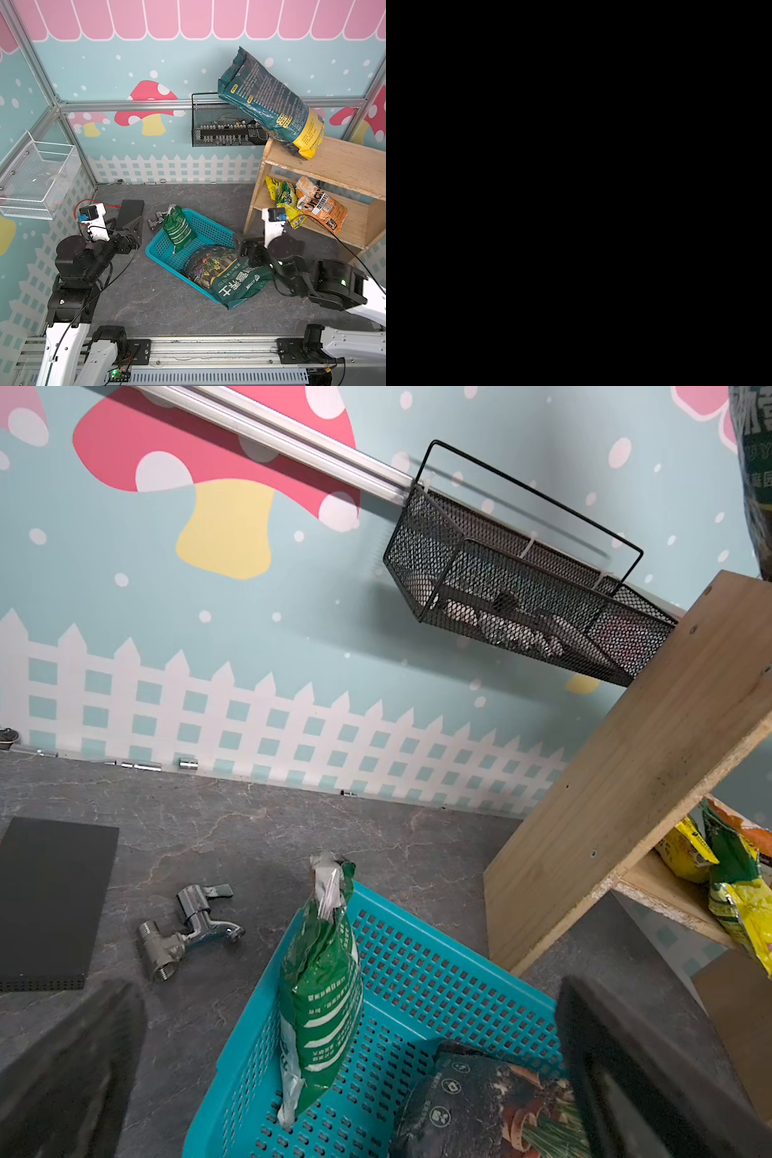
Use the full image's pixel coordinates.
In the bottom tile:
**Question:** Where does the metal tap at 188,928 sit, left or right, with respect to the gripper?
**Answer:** left

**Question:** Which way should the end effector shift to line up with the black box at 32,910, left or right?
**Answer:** left

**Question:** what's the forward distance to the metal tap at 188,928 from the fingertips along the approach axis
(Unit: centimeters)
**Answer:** 26.6 centimeters

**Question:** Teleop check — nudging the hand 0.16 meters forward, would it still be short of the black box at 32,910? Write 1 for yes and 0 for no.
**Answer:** 1

